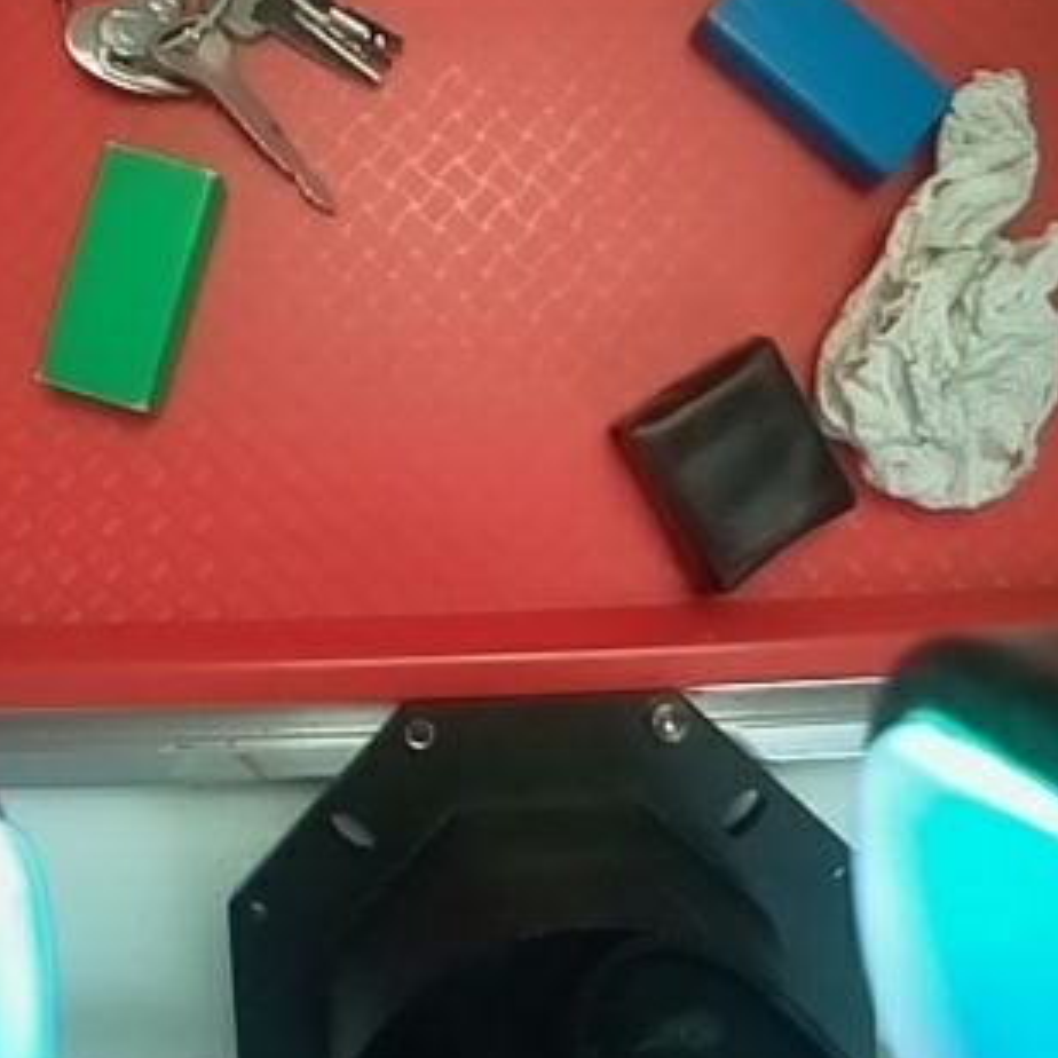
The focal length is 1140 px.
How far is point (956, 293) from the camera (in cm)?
30.0
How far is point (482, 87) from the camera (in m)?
0.309
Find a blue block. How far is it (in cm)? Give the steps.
Pixel: (819, 63)
Opposite edges: (782, 117), (867, 18)
Size in pixels = sqrt((867 - 782)^2 + (117 - 18)^2) = 130 px
Physical size: about 3.6 cm
Distance from the camera = focal length * physical size / size in pixels = 1140 * 3.6 / 130 = 31.6 cm
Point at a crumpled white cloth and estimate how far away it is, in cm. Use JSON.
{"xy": [956, 307], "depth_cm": 30.1}
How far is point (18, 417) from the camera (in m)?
0.302
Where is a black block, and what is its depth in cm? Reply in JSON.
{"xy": [729, 462], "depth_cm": 28.8}
